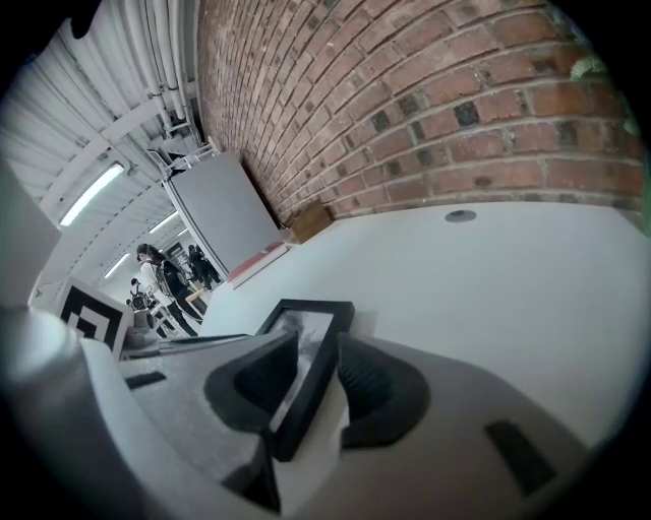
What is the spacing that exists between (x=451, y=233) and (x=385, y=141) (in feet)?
0.857

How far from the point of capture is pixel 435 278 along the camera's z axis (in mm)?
147

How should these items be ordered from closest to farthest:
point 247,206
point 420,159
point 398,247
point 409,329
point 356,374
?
point 356,374
point 409,329
point 398,247
point 420,159
point 247,206

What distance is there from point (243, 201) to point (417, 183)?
1.031 meters

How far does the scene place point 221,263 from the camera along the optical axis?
0.947 meters

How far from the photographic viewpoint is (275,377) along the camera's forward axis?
81 mm

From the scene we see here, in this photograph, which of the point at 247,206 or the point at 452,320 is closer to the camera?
the point at 452,320

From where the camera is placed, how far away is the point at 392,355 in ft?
0.224

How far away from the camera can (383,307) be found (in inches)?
6.11

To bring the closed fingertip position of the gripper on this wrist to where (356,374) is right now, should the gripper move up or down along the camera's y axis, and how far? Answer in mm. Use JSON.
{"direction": "down", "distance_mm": 22}

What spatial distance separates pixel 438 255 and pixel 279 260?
1.476ft

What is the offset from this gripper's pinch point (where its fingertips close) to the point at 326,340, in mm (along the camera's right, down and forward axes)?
(15, 28, 34)

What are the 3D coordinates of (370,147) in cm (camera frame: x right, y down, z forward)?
(13.6, -28.5, 32.9)

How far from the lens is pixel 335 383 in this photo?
10.7 centimetres

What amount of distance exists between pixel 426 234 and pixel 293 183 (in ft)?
2.181

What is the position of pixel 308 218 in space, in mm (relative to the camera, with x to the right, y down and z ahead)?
(-33, -148, 549)

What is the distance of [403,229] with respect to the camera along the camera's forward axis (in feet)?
0.921

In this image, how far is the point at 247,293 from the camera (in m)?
0.393

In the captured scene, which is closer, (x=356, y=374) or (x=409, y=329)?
(x=356, y=374)

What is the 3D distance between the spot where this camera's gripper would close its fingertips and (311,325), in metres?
0.056

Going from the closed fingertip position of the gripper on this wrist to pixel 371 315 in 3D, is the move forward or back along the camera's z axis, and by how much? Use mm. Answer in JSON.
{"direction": "forward", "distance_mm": 48}

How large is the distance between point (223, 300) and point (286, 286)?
284 mm

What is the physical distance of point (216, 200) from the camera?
34.62 inches

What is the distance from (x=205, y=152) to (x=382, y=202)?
1.722m

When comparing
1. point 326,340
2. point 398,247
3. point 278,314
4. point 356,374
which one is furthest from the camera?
point 398,247

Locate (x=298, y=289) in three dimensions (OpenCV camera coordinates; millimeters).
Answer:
(-35, 57, 279)

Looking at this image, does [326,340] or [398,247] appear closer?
[326,340]
